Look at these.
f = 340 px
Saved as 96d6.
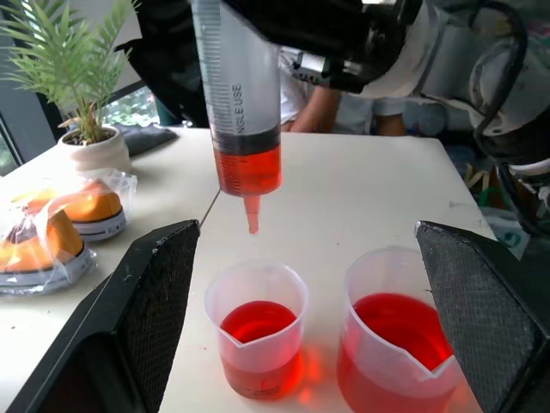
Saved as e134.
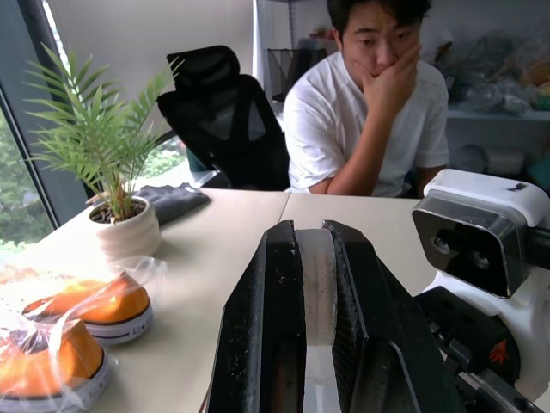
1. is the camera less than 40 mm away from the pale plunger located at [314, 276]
nope
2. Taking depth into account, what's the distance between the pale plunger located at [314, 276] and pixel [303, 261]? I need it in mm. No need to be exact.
5
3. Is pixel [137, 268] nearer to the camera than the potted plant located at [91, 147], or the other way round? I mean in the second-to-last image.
pixel [137, 268]
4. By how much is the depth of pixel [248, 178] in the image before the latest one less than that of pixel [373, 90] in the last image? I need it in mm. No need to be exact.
576
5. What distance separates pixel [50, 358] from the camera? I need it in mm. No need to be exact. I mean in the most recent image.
285
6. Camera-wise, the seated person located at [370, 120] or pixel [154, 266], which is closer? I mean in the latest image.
pixel [154, 266]
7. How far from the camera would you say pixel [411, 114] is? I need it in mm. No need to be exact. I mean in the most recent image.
882
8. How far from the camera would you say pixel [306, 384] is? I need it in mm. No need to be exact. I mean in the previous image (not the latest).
276
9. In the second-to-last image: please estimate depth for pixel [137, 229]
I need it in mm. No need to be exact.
452
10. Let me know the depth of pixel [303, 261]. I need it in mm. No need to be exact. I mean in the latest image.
84
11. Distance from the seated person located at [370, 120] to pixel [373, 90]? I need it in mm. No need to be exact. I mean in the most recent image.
68
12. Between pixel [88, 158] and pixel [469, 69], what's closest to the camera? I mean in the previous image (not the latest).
pixel [469, 69]
